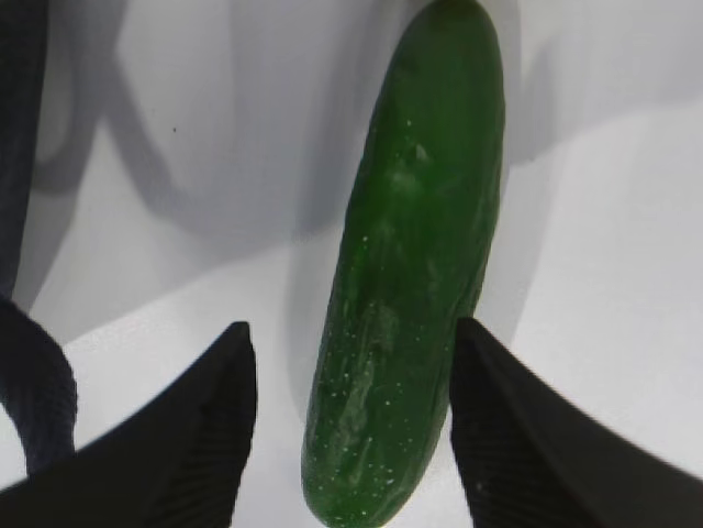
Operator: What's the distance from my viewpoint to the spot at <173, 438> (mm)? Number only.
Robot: 74
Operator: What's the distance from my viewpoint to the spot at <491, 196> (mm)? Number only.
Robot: 143
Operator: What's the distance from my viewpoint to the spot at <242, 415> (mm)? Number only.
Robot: 105
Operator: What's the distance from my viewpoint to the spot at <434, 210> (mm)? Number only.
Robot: 137
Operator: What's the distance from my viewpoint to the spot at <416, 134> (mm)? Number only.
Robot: 136
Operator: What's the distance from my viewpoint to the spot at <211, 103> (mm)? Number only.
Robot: 193
